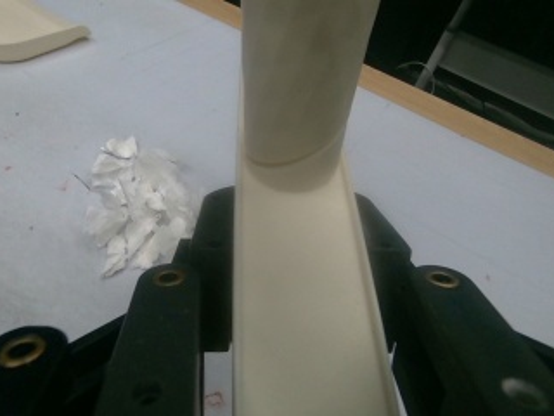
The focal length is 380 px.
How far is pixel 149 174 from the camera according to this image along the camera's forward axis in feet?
0.879

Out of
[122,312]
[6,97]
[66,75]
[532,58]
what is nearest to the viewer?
[122,312]

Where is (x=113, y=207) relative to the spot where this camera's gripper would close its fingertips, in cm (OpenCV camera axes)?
(-11.1, -0.9, 13.1)

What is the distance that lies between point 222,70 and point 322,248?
347 millimetres

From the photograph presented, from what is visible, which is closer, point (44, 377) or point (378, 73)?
point (44, 377)

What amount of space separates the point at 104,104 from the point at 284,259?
294mm

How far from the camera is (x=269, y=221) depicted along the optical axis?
8.7 cm

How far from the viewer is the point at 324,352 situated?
69 mm

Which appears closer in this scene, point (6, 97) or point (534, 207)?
point (6, 97)

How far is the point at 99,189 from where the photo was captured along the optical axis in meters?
0.251

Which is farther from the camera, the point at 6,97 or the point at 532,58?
the point at 532,58

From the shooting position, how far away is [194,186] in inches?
10.73

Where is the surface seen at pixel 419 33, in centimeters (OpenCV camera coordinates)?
(57.0, -69.9, 154.4)

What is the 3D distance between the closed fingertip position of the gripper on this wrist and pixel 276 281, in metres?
0.036

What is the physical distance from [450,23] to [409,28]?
0.180 m

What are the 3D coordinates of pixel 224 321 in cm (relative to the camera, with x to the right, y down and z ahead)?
(-1.1, 2.4, 7.8)

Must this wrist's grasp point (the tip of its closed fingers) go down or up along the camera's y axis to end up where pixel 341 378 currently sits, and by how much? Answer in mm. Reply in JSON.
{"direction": "down", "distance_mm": 21}

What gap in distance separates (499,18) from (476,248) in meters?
1.409

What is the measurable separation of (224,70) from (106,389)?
38.0 centimetres

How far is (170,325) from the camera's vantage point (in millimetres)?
60

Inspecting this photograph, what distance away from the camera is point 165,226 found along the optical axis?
0.798 feet

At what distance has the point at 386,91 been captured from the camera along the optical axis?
460 millimetres

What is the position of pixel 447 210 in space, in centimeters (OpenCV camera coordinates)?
(13.6, 0.2, 31.2)

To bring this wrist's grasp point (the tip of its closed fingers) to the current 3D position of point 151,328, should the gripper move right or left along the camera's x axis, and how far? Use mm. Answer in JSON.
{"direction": "left", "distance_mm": 21}

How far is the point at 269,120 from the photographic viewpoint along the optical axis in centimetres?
8.7

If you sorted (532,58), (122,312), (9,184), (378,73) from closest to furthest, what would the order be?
(122,312), (9,184), (378,73), (532,58)

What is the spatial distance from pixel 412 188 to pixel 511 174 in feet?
0.376
